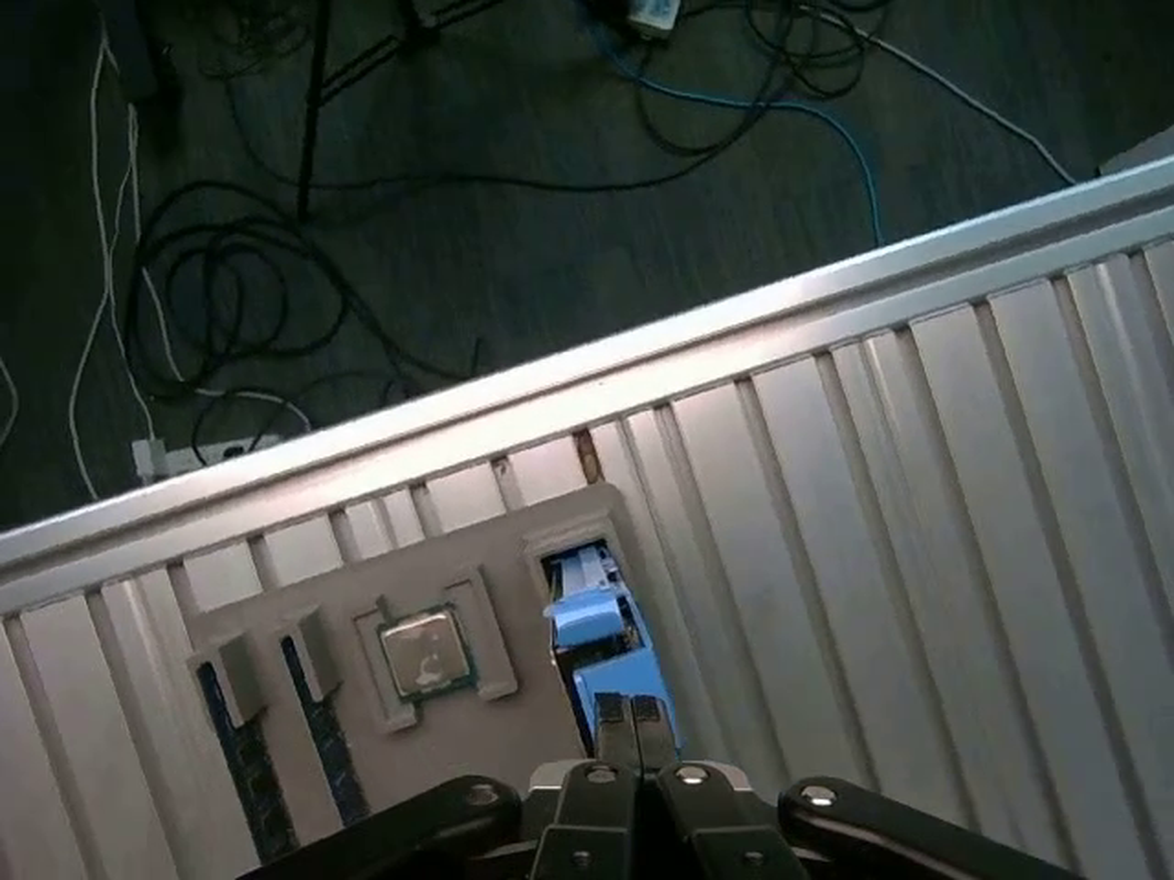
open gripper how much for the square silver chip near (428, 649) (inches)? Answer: Looks like 1.4 in.
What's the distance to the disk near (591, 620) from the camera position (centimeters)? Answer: It's about 17.5 cm away.
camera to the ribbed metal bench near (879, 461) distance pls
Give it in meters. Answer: Depth: 0.343 m.
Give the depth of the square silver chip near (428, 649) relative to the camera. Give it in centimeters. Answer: The camera is 31.8 cm from the square silver chip near (428, 649).
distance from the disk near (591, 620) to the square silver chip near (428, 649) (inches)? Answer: I get 6.6 in.
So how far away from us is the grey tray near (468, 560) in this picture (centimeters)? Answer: I'd say 33.0 cm.
